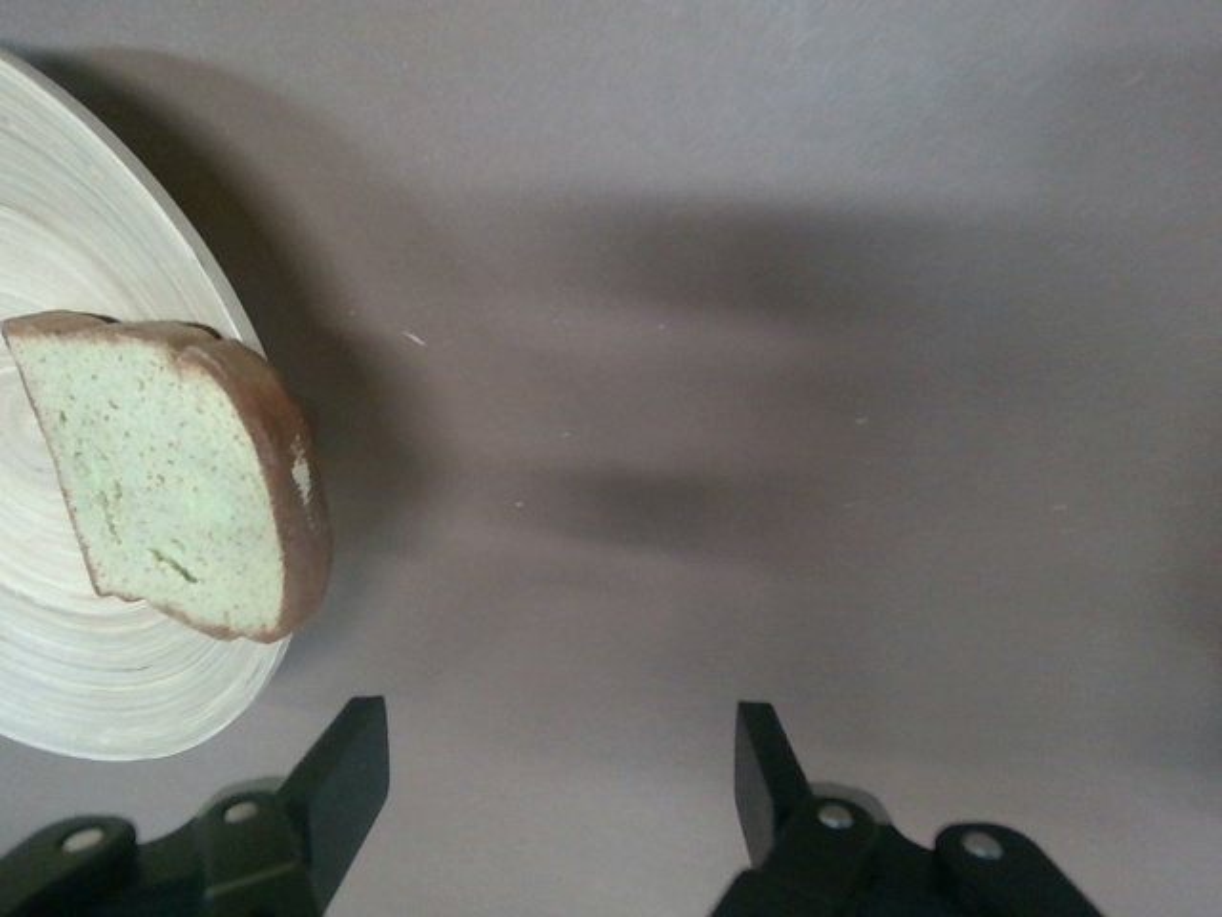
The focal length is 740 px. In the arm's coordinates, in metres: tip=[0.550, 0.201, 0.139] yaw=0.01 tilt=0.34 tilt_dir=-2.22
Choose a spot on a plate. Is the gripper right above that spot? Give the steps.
Plate: at (107, 679)
Spot straight below the gripper: (658, 481)
Offset right in the image ≈ -0.271 m
Offset up in the image ≈ -0.115 m
Image right, in the arm's axes = (cos(yaw), sin(yaw)) = (cos(0.01), sin(0.01)) = (1.000, 0.010)
Image up, in the arm's axes = (-sin(yaw), cos(yaw)) = (-0.010, 1.000)
Move = offset right × image right + offset up × image up = -0.271 × (1.000, 0.010) + (-0.115) × (-0.010, 1.000) = (-0.270, -0.118) m
New position = tip + move = (0.550, 0.201) + (-0.270, -0.118) = (0.280, 0.083) m
Length of the move = √((-0.270)² + (-0.118)²) = 0.295 m
Lined up (within 0.02 m)? 0.295 ≥ 0.02, so no
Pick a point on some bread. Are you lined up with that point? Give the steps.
Bread: at (176, 434)
Spot straight below the gripper: (658, 481)
Offset right in the image ≈ -0.173 m
Offset up in the image ≈ 0.027 m
Image right, in the arm's axes = (cos(yaw), sin(yaw)) = (cos(0.01), sin(0.01)) = (1.000, 0.010)
Image up, in the arm's axes = (-sin(yaw), cos(yaw)) = (-0.010, 1.000)
Move = offset right × image right + offset up × image up = -0.173 × (1.000, 0.010) + 0.027 × (-0.010, 1.000) = (-0.173, 0.025) m
New position = tip + move = (0.550, 0.201) + (-0.173, 0.025) = (0.377, 0.226) m
Length of the move = √((-0.173)² + 0.025²) = 0.175 m
Lined up (within 0.02 m)? 0.175 ≥ 0.02, so no
